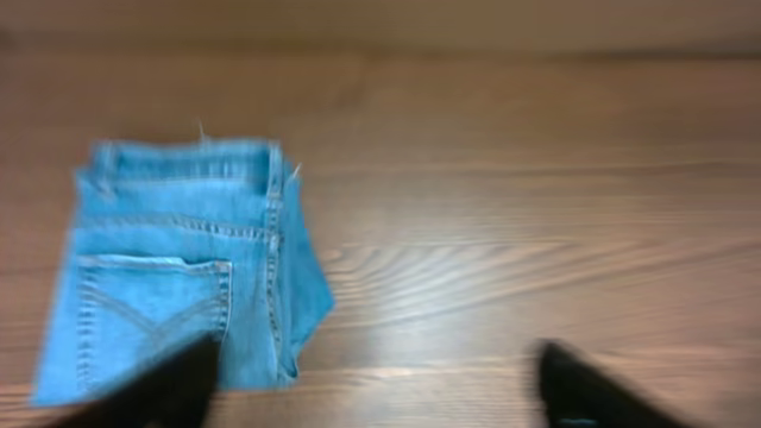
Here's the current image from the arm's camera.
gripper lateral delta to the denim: 173 millimeters left.
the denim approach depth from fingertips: 225 millimeters.
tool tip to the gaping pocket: 333 millimeters.
